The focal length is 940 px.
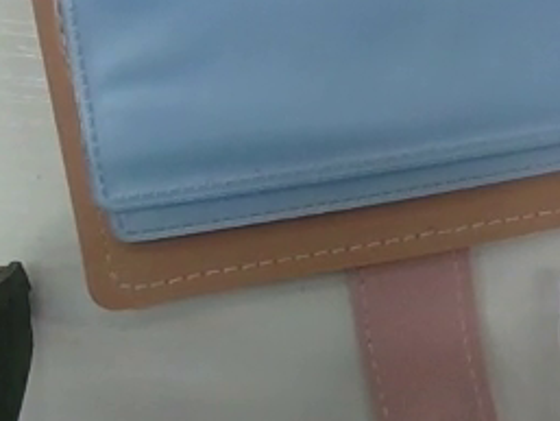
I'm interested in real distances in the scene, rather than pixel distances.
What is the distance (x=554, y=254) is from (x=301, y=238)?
45 mm

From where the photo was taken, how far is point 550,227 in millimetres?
158

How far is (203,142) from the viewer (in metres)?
0.14

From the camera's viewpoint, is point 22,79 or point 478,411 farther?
point 478,411

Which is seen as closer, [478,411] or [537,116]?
[537,116]

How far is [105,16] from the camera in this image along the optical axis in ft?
0.45

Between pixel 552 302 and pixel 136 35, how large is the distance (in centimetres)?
8.5

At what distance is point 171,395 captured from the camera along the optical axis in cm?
16.2

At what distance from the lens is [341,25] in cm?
14.1

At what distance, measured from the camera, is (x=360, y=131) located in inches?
5.73

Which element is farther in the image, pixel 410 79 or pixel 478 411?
pixel 478 411

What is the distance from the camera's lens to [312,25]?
0.14 metres

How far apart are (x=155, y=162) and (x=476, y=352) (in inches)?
2.60

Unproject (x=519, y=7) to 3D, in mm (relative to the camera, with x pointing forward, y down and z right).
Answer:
(143, -31, 37)

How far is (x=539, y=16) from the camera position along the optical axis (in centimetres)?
14.3

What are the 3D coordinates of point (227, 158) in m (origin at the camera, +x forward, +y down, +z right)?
(0.144, -0.008, -0.008)

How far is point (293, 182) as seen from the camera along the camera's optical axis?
146 millimetres

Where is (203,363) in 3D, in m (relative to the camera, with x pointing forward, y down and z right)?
(0.161, 0.026, -0.013)

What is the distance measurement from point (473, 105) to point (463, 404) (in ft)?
0.18

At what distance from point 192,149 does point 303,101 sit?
18mm
